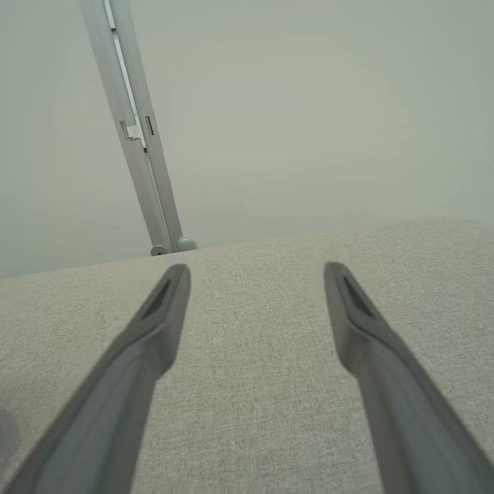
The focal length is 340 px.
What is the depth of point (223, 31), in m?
0.574
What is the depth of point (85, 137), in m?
0.629
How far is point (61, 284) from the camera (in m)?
0.402
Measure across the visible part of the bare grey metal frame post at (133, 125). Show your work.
Real span ~ 7.7 cm
Opposite edges: (116, 130), (157, 119)
Span in pixels = sqrt((157 - 116)**2 + (130 - 119)**2) = 42 px
